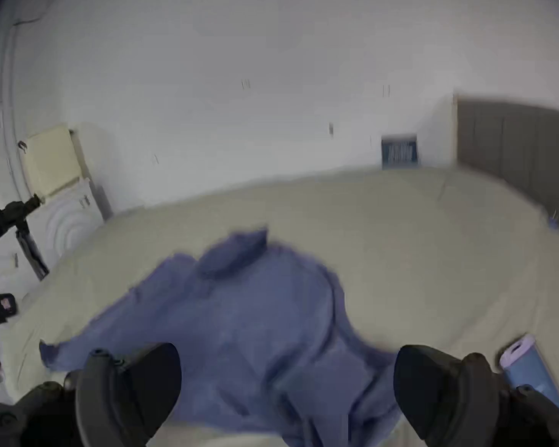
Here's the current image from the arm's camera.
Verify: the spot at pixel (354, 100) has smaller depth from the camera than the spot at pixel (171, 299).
No.

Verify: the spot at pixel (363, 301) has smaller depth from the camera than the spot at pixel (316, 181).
Yes.

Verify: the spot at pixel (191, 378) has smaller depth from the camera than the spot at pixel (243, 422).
No.

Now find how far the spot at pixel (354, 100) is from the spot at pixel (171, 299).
100.5 centimeters

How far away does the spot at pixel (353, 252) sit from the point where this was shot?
45.5 centimeters from the camera.

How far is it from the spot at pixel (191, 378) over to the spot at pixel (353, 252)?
The distance is about 39.6 centimeters.

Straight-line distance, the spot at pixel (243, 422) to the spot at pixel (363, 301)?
roughly 25.3 centimeters

